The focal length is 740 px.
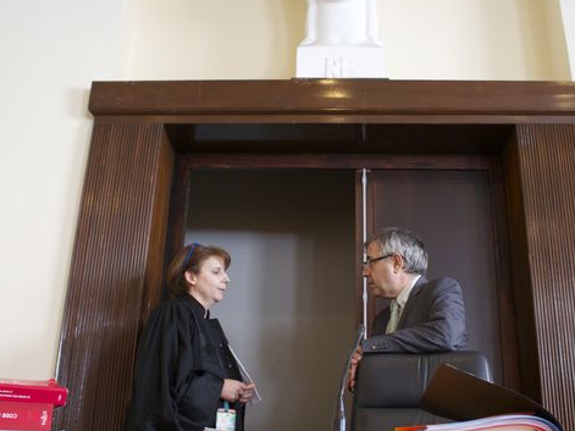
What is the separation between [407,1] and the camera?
394 centimetres

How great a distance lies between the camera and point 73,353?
123 inches

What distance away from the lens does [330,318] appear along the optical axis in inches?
199

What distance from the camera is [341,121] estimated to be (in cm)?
340

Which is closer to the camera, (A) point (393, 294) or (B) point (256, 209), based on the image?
(A) point (393, 294)

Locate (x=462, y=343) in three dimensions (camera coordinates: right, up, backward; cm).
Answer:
(64, -47, -270)

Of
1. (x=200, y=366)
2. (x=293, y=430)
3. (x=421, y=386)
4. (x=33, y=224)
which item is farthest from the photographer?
(x=293, y=430)

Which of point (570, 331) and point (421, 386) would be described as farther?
point (570, 331)

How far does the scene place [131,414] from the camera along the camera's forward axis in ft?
8.88

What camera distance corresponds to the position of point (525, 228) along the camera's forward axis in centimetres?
317

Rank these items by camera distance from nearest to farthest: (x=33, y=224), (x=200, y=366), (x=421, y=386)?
(x=421, y=386), (x=200, y=366), (x=33, y=224)

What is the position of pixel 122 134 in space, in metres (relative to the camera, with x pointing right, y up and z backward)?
(-0.75, 0.37, -3.47)

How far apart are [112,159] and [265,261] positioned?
203 cm

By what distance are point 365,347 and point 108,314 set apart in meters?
1.19

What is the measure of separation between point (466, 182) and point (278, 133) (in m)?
0.96

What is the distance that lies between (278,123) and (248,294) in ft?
6.55

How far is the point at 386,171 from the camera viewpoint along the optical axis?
3.68 meters

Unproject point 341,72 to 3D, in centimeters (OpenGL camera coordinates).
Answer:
(26, 69, -356)

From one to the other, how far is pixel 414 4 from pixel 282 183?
1.91 meters

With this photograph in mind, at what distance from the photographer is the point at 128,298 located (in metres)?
3.20

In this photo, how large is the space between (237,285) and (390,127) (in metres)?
2.16

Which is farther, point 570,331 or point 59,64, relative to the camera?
point 59,64

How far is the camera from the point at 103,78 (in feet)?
11.8
